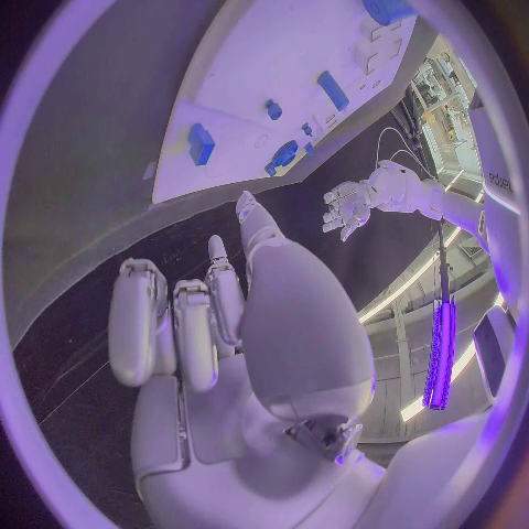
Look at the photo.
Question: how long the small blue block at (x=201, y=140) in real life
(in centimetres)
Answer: I make the small blue block at (x=201, y=140) about 3.2 cm.

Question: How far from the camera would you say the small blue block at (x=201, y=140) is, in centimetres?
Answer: It's about 9.9 cm away.

